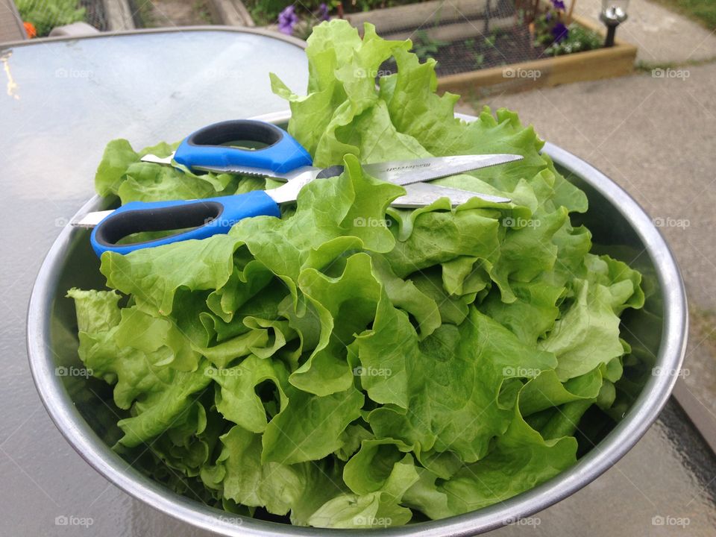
<question>Camera-to-pair of scissors at x=262, y=201 range? Measure in centimeters.</question>
<answer>about 42.8 cm</answer>
<question>From the camera, how far is the blue scissor handle at x=177, y=218? Measure in centimeters.</question>
<answer>about 42.9 cm</answer>
<question>Checking: how far is the black rubber grip at x=156, y=221 from my camera right now? Measure in centimeters.</question>
<answer>about 42.7 cm</answer>
<question>Could you tell me how far apart the pair of scissors at x=262, y=201 and the blue scissor handle at x=177, y=218 really are? Measure in centimeters.</question>
<answer>about 4.1 cm</answer>
<question>Estimate the true distance between the black rubber grip at x=156, y=221 and point x=80, y=130. Measure in centimeters.</question>
<answer>about 23.8 cm</answer>
<question>Is it point x=80, y=130 or point x=394, y=101 that's farther from the camera?</question>
<answer>point x=80, y=130</answer>
<question>How far is point x=236, y=205 from point x=394, y=101? Measure in centimeters.</question>
<answer>about 10.5 cm</answer>
